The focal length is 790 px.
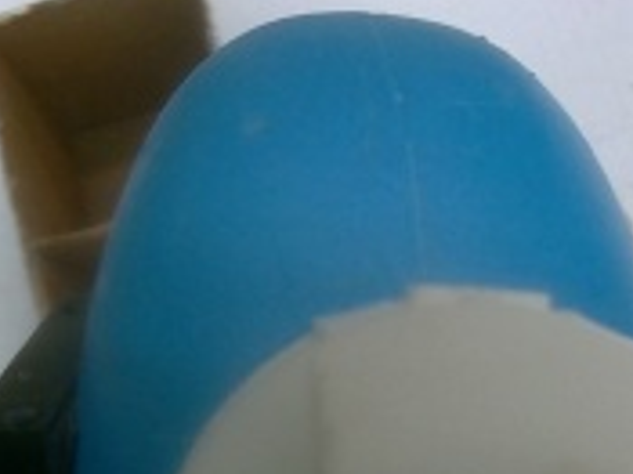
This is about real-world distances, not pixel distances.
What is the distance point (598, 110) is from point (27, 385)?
47.6cm

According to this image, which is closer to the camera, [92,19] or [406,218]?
[406,218]

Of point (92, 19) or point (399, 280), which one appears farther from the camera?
point (92, 19)

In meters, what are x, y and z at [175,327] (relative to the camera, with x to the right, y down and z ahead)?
(-0.015, 0.010, 0.082)

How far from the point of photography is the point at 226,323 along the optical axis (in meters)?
0.08

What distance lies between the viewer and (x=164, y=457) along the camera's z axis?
0.256 feet

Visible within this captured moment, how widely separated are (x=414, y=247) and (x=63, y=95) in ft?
1.24

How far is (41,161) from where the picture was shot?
382mm

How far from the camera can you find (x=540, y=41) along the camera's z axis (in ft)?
1.69

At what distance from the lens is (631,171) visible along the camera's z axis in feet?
1.65

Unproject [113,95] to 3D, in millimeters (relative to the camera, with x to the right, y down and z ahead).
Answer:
(-114, -79, 439)

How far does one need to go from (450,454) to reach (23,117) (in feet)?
1.15

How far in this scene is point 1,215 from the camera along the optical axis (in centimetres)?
47.1

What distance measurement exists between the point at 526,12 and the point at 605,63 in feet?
0.19

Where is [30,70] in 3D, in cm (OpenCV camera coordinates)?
(-14.1, -8.1, 38.1)

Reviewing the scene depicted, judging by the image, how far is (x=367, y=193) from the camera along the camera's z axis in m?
0.08

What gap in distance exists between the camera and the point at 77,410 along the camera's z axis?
8.8 centimetres

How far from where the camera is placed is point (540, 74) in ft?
1.68

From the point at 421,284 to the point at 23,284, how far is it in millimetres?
430
